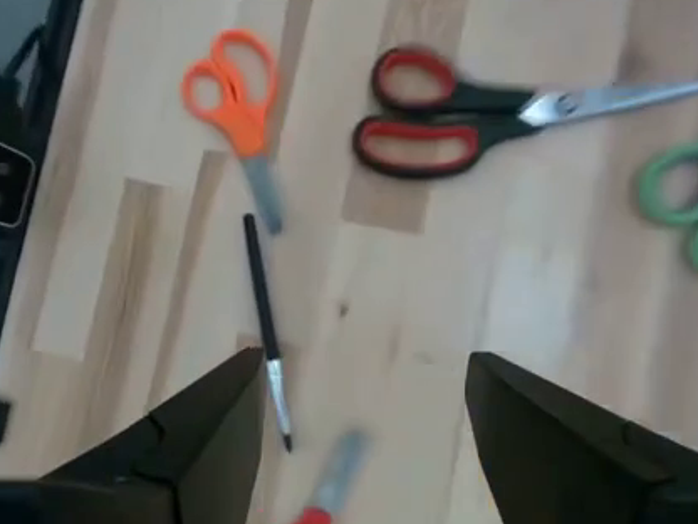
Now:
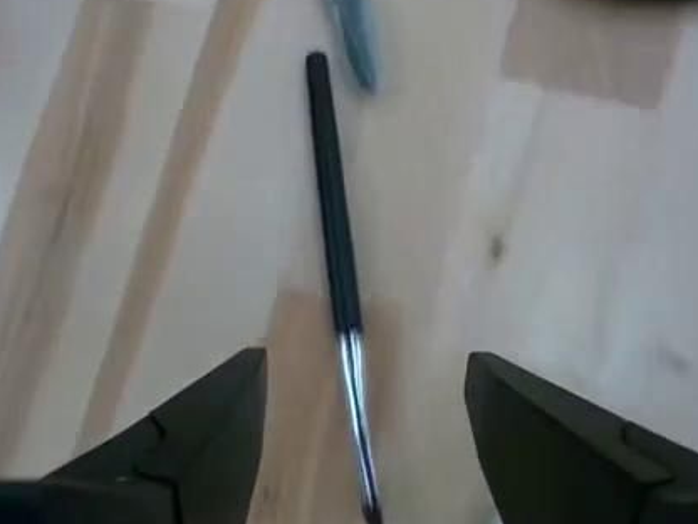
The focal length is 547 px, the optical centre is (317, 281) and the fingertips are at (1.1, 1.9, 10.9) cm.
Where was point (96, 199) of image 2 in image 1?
[140, 297]
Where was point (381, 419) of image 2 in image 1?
[290, 399]
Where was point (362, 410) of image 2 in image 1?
[280, 394]
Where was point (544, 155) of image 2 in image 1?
[365, 260]
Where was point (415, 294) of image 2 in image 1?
[301, 338]
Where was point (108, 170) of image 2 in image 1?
[145, 281]
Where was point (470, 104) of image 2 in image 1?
[327, 236]
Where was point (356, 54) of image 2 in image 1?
[270, 213]
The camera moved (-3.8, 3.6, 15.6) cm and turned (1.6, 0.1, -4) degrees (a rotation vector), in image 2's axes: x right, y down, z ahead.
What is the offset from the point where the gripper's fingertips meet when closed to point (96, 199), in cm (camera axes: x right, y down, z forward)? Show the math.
Same point in image 1: (140, 297)
Lens distortion: small
Corrected for the turn = (140, 297) rotated by (-1.6, -0.1, 4) degrees = (138, 300)
Disparity in y = 300 − 199 = 101 px
Pixels from centre = 300 − 281 = 19 px
Depth = (focal length × move down − pixels from centre × move ahead) / disparity = (547 × 3.6 − 19 × 15.6) / 101 = (1969.2 − 296.4) / 101 = 1672.8 / 101 = 16.6 cm
Right of the camera = (x − centre x) × depth / focal length = (96 − 317) × 16.6 / 547 = -6.7 cm
Down from the camera = (y − centre y) × depth / focal length = (199 − 281) × 16.6 / 547 = -2.5 cm
From the fingertips = (right, down, depth) − fingertips = (-6.7, -2.5, 16.6) − (1.1, 1.9, 10.9) = (-7.8, -4.4, 5.7) cm
Between the fingers? no
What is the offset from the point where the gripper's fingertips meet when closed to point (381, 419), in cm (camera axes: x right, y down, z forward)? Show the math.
Same point in image 1: (290, 399)
Lens distortion: small
Corrected for the turn = (290, 399) rotated by (-1.6, -0.1, 4) degrees = (280, 413)
Disparity in x = 280 − 381 = -101 px
Pixels from centre = 280 − 317 = -37 px
Depth = (focal length × move right − pixels from centre × move ahead) / disparity = (547 × (-3.8) − (-37) × 15.6) / (-101) = (-2078.6 − (-577.2)) / (-101) = -1501.4 / (-101) = 14.9 cm
Right of the camera = (x − centre x) × depth / focal length = (381 − 317) × 14.9 / 547 = 1.7 cm
Down from the camera = (y − centre y) × depth / focal length = (419 − 281) × 14.9 / 547 = 3.8 cm
From the fingertips = (right, down, depth) − fingertips = (1.7, 3.8, 14.9) − (1.1, 1.9, 10.9) = (0.6, 1.9, 4.0) cm
Between the fingers? no
